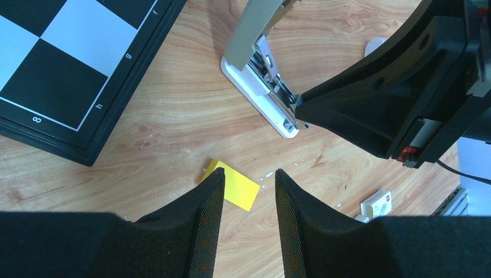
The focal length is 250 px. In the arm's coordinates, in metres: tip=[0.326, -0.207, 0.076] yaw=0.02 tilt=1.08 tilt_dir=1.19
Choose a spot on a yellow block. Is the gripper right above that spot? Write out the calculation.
Yellow block: at (238, 190)
Where the gripper would land: (200, 168)
Gap right in the image ≈ 0.031 m
Gap up in the image ≈ -0.019 m
Image right, in the arm's axes = (cos(yaw), sin(yaw)) = (cos(0.02), sin(0.02)) = (1.000, 0.020)
Image up, in the arm's axes = (-sin(yaw), cos(yaw)) = (-0.020, 1.000)
Move = gap right × image right + gap up × image up = 0.031 × (1.000, 0.020) + (-0.019) × (-0.020, 1.000) = (0.031, -0.018) m
Target = tip + move = (0.326, -0.207) + (0.031, -0.018) = (0.357, -0.225) m
Length of the move = √(0.031² + (-0.018)²) = 0.036 m
Lined up (within 0.02 m)? 0.036 ≥ 0.02, so no
